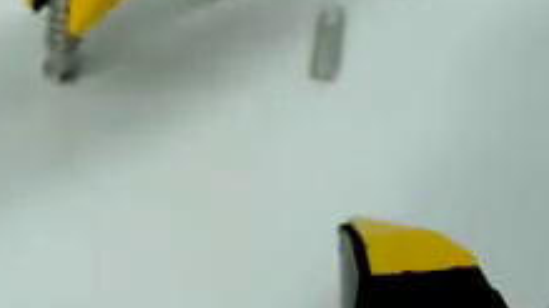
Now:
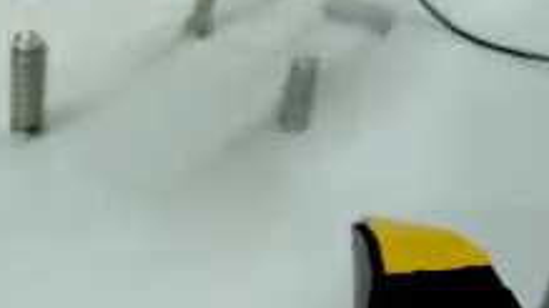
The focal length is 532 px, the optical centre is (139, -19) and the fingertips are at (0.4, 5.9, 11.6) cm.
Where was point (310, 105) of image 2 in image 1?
[338, 55]
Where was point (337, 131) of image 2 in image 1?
[364, 81]
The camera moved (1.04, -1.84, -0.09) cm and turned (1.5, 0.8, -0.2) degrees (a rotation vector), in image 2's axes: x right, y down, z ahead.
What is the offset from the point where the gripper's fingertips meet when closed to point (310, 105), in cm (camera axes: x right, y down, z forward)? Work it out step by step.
Same point in image 1: (338, 55)
Lens distortion: too large to triangulate
Depth by eye: about 27.9 cm
Right of the camera: about 9.5 cm
Down from the camera: about 6.9 cm
From the fingertips = (right, down, depth) - fingertips = (9.5, 6.9, 27.9) - (0.4, 5.9, 11.6) = (9.1, 1.0, 16.3) cm
Between the fingers? no
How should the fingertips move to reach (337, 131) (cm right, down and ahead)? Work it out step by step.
Same point in image 1: (364, 81)
Lens distortion: too large to triangulate
Depth by eye: about 26.9 cm
Right of the camera: about 10.8 cm
Down from the camera: about 8.2 cm
From the fingertips = (right, down, depth) - fingertips = (10.8, 8.2, 26.9) - (0.4, 5.9, 11.6) = (10.4, 2.3, 15.3) cm
Between the fingers? no
